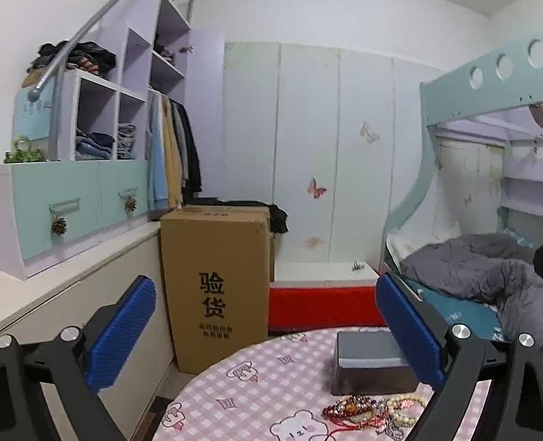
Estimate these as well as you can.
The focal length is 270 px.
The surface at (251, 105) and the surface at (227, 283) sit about 1.10 m from each other.
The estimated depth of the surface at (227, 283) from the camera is 1.08 m.
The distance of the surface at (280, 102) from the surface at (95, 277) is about 1.42 m.
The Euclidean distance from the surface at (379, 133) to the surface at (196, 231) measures 1.30 m.
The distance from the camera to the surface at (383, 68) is 1.52 m.
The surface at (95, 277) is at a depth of 0.65 m.
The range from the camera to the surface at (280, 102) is 1.59 m.
